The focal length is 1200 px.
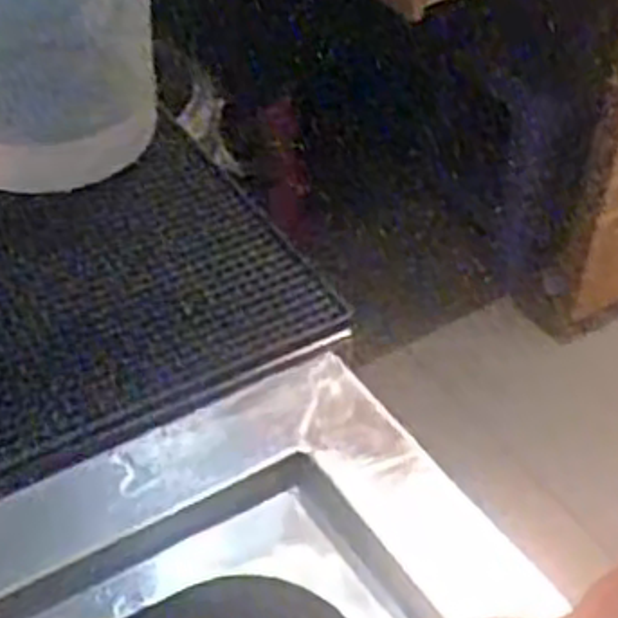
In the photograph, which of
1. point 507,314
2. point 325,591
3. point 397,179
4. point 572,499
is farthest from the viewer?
point 572,499

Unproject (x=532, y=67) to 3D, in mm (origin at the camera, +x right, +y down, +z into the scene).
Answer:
(267, -288, 1440)

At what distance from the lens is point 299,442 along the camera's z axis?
55.8 cm

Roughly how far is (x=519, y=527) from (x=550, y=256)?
1.896 ft

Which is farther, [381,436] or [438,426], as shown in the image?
[438,426]

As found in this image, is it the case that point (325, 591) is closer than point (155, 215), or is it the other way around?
point (325, 591)

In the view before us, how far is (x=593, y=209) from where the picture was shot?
1.672m

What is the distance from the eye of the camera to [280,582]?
1.719 feet

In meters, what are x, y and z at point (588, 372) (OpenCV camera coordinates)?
(0.446, 0.101, 1.921)

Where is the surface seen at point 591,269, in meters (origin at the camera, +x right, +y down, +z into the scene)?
(0.419, -0.059, 1.783)

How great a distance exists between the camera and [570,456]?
80.13 inches

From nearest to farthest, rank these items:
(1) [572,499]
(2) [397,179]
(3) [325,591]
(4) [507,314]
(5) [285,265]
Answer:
1. (3) [325,591]
2. (5) [285,265]
3. (2) [397,179]
4. (4) [507,314]
5. (1) [572,499]

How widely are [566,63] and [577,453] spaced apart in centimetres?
80.1

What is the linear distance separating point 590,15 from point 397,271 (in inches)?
18.27

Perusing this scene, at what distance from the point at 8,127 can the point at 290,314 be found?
0.660ft

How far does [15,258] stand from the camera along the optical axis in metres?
0.634

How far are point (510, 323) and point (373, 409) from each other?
1303 mm

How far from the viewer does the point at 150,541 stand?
527 millimetres

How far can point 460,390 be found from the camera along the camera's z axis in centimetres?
194.0

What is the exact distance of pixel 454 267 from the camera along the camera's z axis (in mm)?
1726

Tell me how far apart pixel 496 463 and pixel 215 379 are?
4.958 feet

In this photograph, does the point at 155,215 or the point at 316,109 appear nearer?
the point at 155,215

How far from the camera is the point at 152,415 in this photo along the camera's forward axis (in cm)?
57.3
